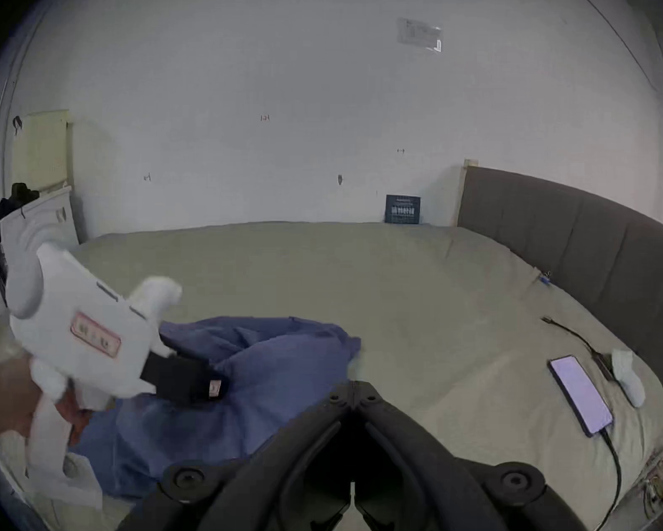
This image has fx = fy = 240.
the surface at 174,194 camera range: 98.5cm
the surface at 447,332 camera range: 36.0cm
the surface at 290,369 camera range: 25.6cm
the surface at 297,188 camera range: 102.9cm
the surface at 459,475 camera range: 3.8cm
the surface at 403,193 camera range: 106.3cm
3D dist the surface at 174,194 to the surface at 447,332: 124.6cm
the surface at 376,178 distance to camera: 102.9cm
